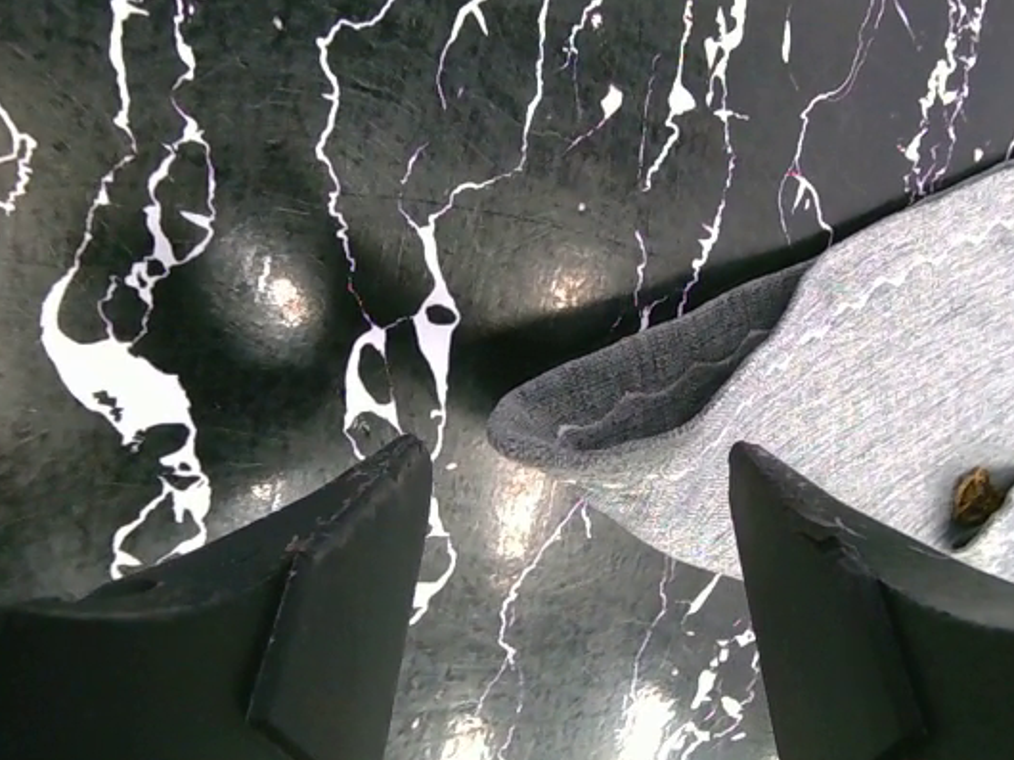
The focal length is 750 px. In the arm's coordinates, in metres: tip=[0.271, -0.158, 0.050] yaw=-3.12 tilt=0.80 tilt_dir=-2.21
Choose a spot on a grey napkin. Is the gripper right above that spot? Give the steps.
Grey napkin: at (1009, 320)
Where the gripper would land: (510, 417)
Gap right in the picture ≈ 0.224 m
Gap up in the picture ≈ 0.000 m
Picture right, in the arm's axes = (cos(yaw), sin(yaw)) = (cos(-3.12), sin(-3.12)) = (-1.000, -0.022)
Picture up, in the arm's axes = (-sin(yaw), cos(yaw)) = (0.022, -1.000)
Move = gap right × picture right + gap up × picture up = 0.224 × (-1.000, -0.022) + 0.000 × (0.022, -1.000) = (-0.224, -0.005) m
New position = tip + move = (0.271, -0.158) + (-0.224, -0.005) = (0.047, -0.163) m
Length of the move = √((-0.224)² + (-0.005)²) = 0.224 m
Lined up (within 0.02 m)? 0.224 ≥ 0.02, so no
